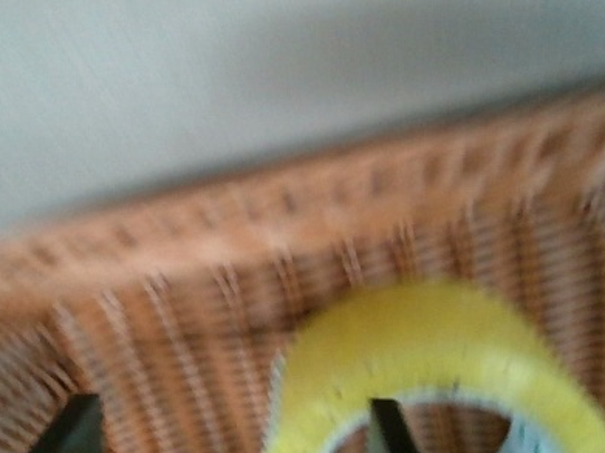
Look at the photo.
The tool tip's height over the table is 7 cm.
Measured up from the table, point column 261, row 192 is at 6 cm.
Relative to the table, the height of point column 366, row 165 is 6 cm.
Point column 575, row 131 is 6 cm above the table.
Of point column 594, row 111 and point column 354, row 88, point column 594, row 111 is higher.
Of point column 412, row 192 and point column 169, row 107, point column 412, row 192 is higher.
